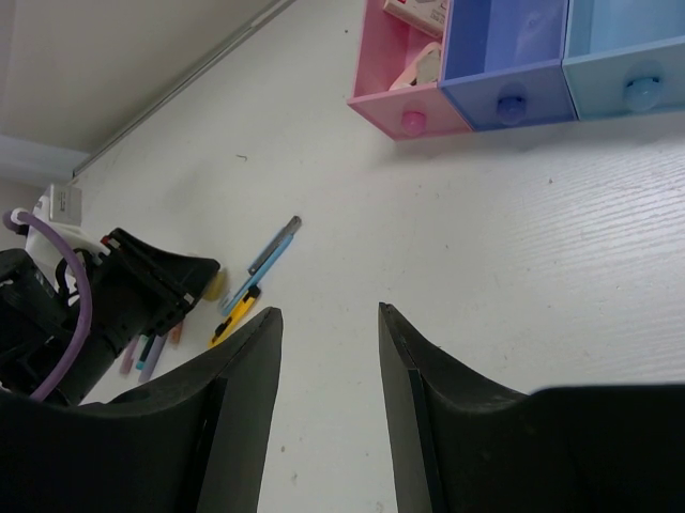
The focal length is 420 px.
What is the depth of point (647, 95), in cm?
24.1
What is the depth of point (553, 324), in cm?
28.1
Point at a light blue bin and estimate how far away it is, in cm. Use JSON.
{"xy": [624, 56], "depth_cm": 22.0}
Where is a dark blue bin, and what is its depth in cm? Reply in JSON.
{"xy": [503, 75], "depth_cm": 25.5}
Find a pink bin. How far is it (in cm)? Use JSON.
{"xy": [412, 112], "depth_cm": 32.1}
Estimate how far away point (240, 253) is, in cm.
47.6
